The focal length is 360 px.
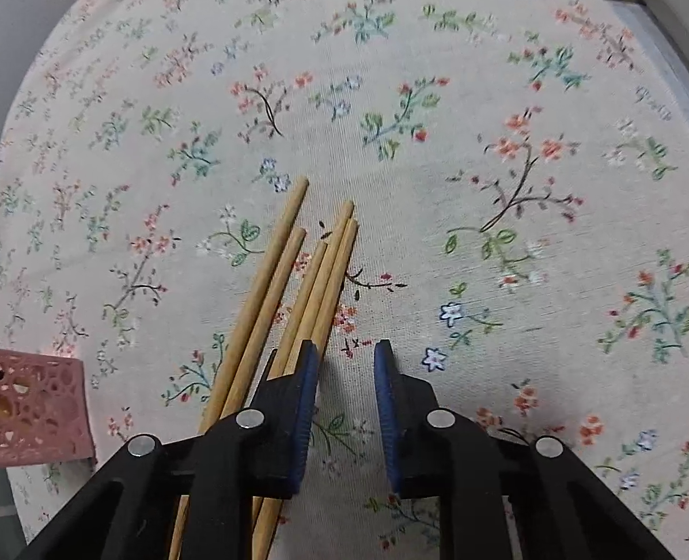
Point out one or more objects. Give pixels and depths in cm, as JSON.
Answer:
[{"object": "loose chopsticks", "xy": [279, 284], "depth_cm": 15.0}]

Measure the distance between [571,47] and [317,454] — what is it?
0.763 feet

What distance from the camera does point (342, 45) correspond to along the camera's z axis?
16.7cm

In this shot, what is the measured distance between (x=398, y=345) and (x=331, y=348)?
27 mm

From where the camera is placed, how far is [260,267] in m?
0.154

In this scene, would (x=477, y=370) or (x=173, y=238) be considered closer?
(x=477, y=370)

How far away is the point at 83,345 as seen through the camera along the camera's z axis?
0.611 feet

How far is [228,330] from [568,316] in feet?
0.467

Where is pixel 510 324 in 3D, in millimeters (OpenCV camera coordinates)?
(61, 17, 120)

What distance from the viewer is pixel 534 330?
117mm

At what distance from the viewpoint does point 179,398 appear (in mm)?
156

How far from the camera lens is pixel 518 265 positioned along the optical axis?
0.404 feet

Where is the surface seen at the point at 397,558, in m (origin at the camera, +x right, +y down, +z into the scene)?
(0.022, 0.116, 0.113)

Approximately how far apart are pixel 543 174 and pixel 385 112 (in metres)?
0.077

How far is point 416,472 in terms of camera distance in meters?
0.070

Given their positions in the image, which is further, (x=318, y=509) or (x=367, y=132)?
(x=367, y=132)

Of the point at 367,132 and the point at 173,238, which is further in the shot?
the point at 173,238

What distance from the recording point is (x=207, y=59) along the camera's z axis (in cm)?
19.7
